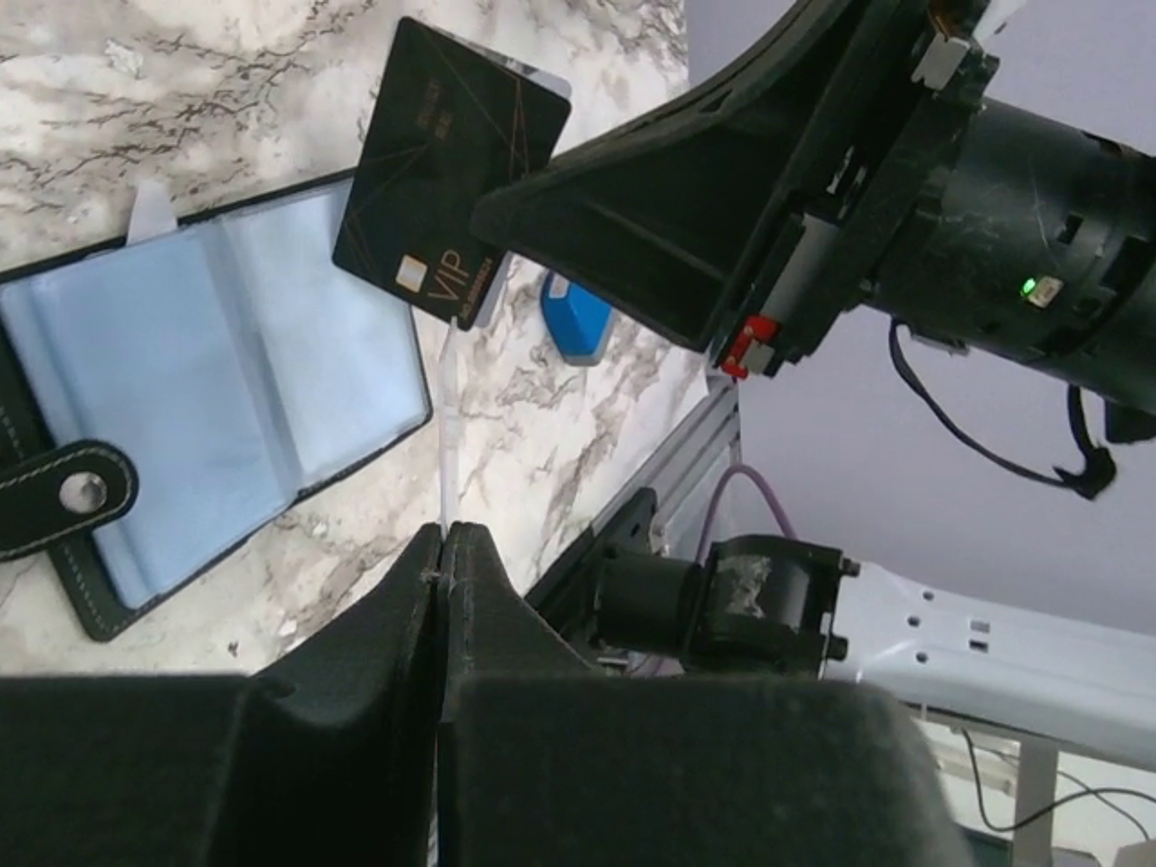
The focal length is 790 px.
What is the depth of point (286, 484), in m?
0.266
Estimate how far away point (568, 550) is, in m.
0.479
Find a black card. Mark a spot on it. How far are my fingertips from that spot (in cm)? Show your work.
Where the fingertips would meet: at (447, 540), depth ≈ 14.9 cm
Black card: at (465, 127), depth ≈ 22.5 cm
Forward = object depth - fingertip depth = 22.5 - 14.9 = 7.6 cm
Right of the fingertips ≈ 0.1 cm
Down from the fingertips ≈ -11.0 cm
Straight-line distance = sqrt(forward^2 + right^2 + down^2) = sqrt(7.6^2 + 0.1^2 + (-11.0)^2) = 13.4 cm
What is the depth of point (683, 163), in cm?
20.3
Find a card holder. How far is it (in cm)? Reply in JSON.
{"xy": [49, 497], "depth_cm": 18.1}
